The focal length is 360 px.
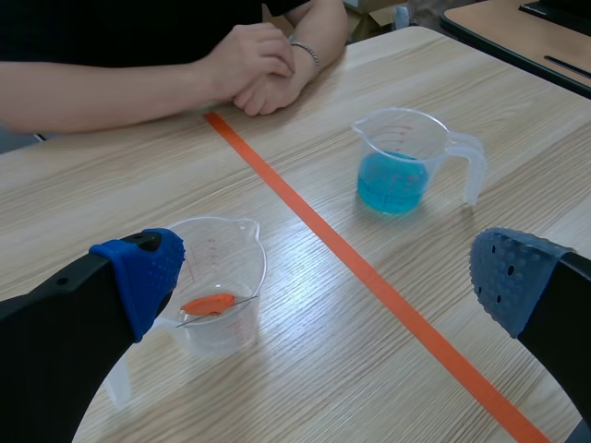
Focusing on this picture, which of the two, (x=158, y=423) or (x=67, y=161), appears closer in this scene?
(x=158, y=423)

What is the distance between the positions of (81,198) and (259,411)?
309mm

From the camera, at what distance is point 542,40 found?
79.1 cm

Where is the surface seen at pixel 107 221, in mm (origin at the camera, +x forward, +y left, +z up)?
(390, 206, 8)

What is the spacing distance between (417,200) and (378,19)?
6.568ft

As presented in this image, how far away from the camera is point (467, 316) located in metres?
0.333

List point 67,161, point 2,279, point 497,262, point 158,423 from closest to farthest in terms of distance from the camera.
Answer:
point 497,262 → point 158,423 → point 2,279 → point 67,161

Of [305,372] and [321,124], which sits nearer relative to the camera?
[305,372]

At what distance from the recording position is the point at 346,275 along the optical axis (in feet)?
1.173

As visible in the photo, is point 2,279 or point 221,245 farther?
point 2,279

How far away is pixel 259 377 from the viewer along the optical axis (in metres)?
0.292

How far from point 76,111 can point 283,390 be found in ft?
1.321

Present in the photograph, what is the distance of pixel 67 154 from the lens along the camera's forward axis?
0.458 meters

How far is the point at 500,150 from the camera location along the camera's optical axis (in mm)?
496

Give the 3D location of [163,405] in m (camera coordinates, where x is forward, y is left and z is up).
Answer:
(0.275, 0.103, -0.135)

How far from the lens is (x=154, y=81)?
0.468 meters

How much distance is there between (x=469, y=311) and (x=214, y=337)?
23.1 centimetres

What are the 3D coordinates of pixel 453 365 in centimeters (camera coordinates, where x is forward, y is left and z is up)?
(30.3, -13.1, -11.5)

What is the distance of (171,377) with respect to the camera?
289mm

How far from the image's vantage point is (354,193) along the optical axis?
1.416 feet

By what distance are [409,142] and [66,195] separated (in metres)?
0.398

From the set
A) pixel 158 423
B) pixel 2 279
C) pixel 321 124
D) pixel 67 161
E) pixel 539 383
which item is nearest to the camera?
pixel 158 423

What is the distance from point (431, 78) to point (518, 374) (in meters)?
0.494
